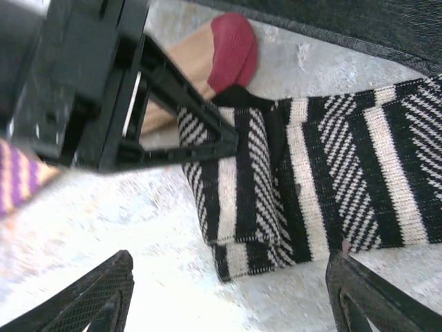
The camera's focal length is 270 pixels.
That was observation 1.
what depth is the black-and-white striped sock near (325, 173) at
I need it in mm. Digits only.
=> 161
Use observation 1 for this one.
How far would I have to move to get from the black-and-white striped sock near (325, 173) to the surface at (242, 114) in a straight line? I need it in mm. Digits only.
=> 61
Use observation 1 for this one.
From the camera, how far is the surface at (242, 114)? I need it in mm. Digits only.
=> 164
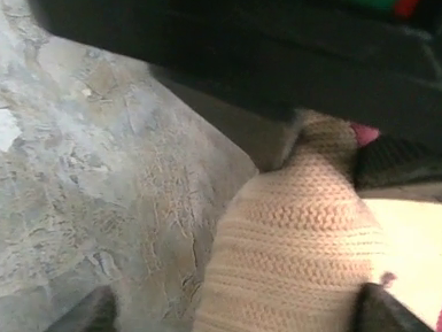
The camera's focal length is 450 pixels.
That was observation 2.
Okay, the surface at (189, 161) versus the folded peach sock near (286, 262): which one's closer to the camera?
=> folded peach sock near (286, 262)
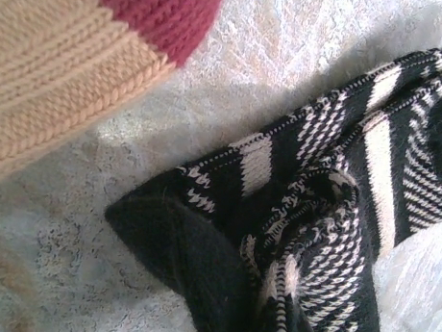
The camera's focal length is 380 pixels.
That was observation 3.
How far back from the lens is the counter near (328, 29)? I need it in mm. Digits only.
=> 105
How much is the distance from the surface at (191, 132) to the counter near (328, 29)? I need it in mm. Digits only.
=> 51
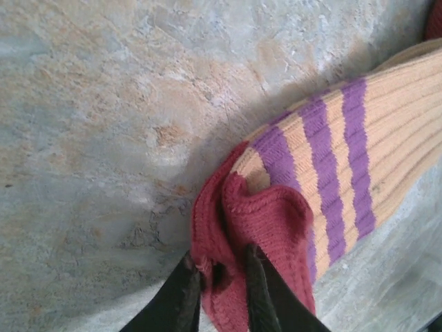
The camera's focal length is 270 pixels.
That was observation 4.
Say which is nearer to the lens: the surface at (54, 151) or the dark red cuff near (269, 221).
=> surface at (54, 151)
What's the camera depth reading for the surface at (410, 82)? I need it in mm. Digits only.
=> 119
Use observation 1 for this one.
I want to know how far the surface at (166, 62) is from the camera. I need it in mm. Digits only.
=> 126
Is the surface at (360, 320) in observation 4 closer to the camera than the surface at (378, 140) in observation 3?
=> no
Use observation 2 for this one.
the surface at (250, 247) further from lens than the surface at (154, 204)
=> no
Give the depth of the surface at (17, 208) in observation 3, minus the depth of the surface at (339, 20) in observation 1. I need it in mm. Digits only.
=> -105
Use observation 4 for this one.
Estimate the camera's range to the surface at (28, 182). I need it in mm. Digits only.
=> 66
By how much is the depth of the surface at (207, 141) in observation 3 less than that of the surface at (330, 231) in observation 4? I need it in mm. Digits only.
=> 34
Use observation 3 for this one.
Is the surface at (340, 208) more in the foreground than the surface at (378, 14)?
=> yes
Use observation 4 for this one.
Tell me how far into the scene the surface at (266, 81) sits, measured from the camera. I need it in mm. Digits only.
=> 94
